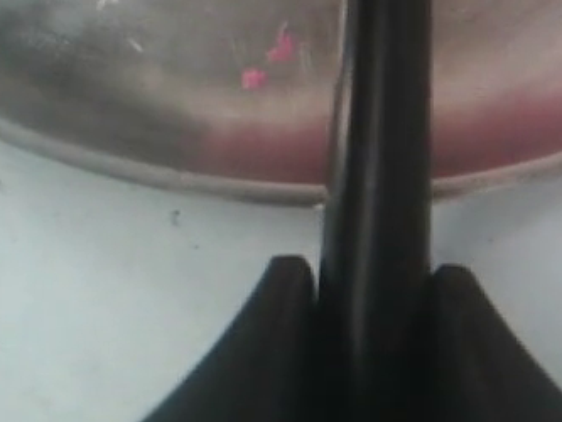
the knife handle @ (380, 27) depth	4.4 in
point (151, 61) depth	5.8 in
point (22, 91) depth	5.8 in
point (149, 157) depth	5.7 in
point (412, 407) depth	4.0 in
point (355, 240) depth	4.2 in
